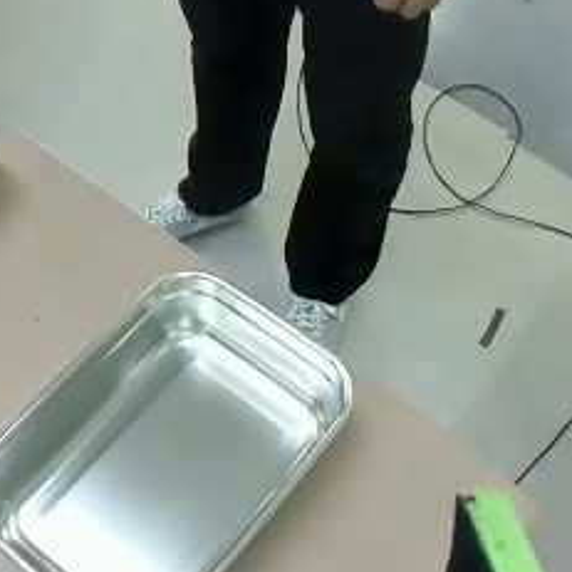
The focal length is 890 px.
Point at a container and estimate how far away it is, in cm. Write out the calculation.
Pixel: (167, 446)
Edge pixels: (70, 369), (256, 532)
Size in the image = sqrt((256 - 70)**2 + (532 - 369)**2) = 247 px
Actual size ~ 13.0 cm
Depth = focal length * actual size / size in the image = 890 * 13.0 / 247 = 46.8 cm
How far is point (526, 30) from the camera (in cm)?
194.3
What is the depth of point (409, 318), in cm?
154.7
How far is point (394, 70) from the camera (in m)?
1.044
